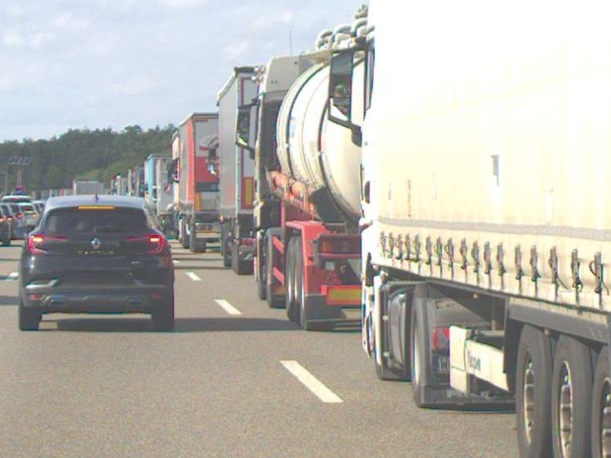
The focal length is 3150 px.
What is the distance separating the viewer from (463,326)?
22.0 m

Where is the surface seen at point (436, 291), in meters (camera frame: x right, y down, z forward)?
(1.00, 0.47, 24.12)

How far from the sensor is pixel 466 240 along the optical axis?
20.5 meters

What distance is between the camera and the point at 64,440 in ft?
64.0

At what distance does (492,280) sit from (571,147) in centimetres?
350

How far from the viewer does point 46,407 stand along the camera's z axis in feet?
74.0

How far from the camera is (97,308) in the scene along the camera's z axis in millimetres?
35581

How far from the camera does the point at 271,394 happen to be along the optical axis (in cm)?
2432

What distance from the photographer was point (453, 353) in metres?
21.8

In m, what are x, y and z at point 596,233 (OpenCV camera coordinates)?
(1.37, 0.02, 14.90)

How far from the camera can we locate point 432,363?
23.3 m

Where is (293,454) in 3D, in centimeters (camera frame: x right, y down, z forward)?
(-7, 132, 1862)

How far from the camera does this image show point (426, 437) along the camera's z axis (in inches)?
781
